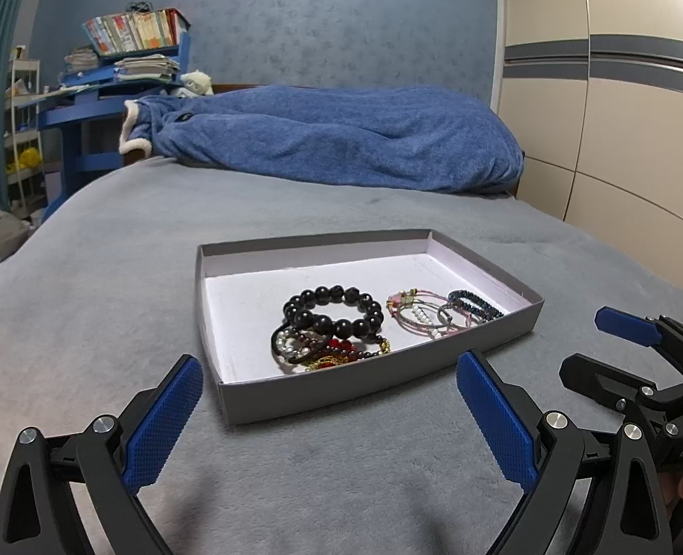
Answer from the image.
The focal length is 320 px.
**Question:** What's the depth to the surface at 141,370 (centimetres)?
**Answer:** 18.0 cm

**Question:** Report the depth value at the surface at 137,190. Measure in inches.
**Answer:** 21.4 in

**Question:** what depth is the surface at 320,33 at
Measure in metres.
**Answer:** 1.397 m

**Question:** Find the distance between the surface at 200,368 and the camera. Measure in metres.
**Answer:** 0.107 m

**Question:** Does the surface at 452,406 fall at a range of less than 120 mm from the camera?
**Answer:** No

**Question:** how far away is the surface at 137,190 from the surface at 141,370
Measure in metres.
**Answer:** 0.526 m

